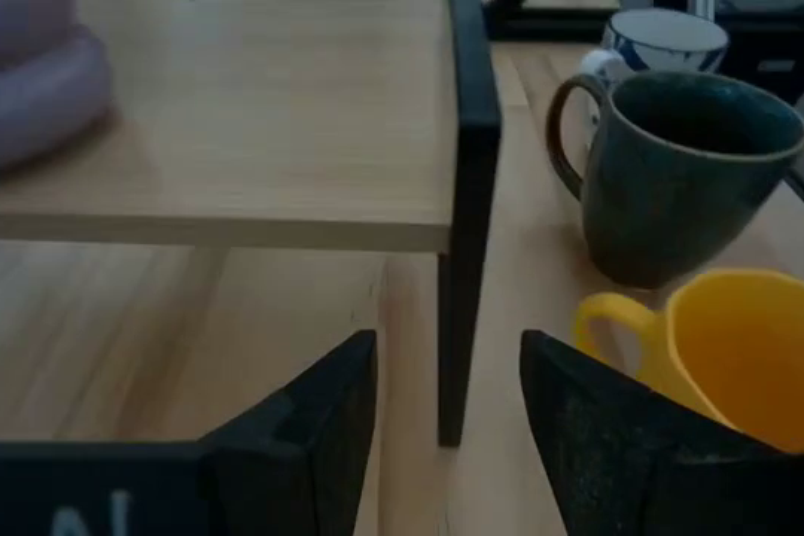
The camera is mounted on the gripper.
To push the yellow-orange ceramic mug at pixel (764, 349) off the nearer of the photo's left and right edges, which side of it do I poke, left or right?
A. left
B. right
A
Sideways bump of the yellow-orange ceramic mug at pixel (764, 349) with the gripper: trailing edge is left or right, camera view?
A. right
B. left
B
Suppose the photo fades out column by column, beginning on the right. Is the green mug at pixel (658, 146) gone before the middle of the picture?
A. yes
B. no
A
